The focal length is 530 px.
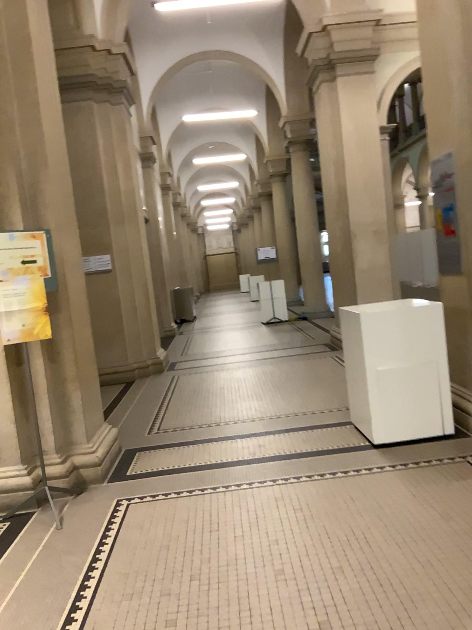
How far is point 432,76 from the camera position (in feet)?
13.0

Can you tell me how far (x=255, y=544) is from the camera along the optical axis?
2.69 m

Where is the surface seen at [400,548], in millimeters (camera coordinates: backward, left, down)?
(-2510, -780, 1121)

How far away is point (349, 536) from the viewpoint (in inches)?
105

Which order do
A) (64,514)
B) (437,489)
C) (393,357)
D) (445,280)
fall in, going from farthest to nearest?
(445,280) > (393,357) > (64,514) > (437,489)

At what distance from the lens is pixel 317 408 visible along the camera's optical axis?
193 inches

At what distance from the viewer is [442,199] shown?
4008mm

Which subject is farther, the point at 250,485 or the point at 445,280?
the point at 445,280

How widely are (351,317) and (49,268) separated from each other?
219 cm

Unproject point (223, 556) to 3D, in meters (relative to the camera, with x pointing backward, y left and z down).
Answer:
(-2.61, 0.07, 1.20)

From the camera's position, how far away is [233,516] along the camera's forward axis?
3014 mm

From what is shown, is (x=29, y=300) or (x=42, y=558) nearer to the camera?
(x=42, y=558)

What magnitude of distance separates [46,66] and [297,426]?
3.37 m

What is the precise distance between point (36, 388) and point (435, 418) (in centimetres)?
286

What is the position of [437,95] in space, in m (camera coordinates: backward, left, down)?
(-3.92, -1.49, -1.61)

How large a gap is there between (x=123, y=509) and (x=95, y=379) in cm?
121

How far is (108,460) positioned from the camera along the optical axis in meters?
3.92

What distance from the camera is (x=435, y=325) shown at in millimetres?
3805

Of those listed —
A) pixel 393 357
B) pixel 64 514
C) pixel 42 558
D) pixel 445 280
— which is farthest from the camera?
pixel 445 280

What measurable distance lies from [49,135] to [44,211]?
0.55 meters

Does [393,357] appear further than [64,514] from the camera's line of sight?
Yes

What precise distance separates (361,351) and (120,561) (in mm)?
2137

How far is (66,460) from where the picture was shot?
3.69 metres
